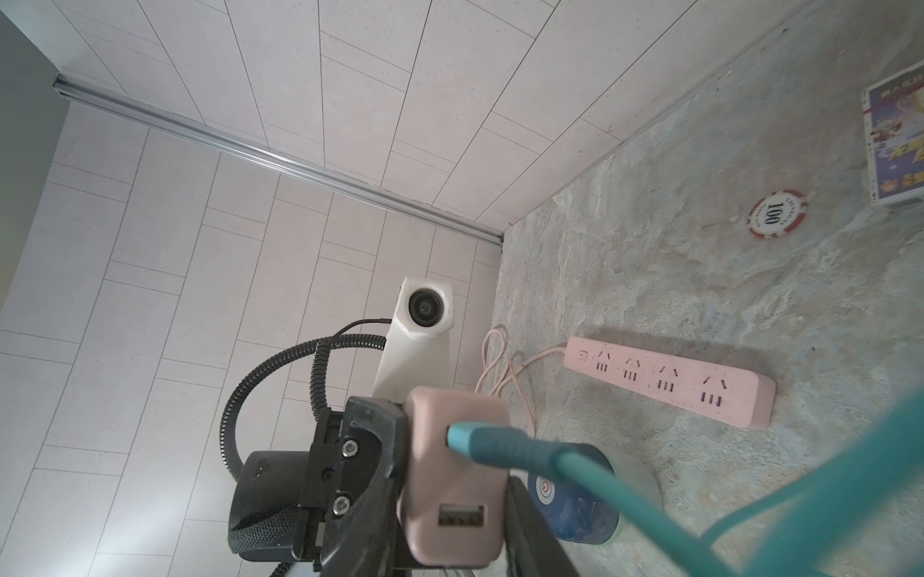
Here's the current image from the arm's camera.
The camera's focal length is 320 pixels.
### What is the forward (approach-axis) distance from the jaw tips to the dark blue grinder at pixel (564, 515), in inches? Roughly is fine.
5

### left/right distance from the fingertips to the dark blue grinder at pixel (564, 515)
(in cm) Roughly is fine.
right: 11

